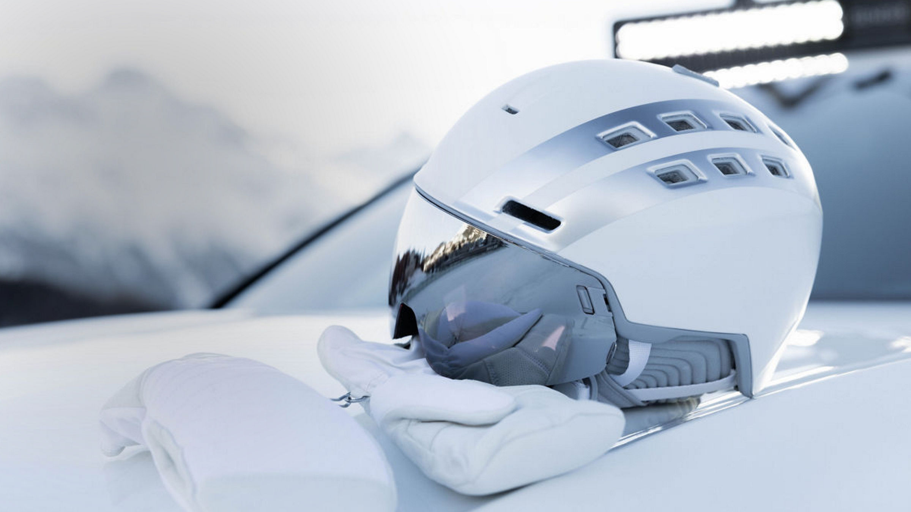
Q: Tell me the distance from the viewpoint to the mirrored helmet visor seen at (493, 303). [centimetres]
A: 66.9 cm
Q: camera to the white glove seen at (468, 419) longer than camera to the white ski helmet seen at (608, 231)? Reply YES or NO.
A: NO
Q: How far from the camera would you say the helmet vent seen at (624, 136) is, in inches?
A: 26.5 in
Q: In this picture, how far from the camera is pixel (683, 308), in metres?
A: 0.655 m
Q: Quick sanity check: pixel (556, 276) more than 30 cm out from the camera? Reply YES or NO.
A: YES
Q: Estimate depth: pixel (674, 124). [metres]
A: 0.688 m
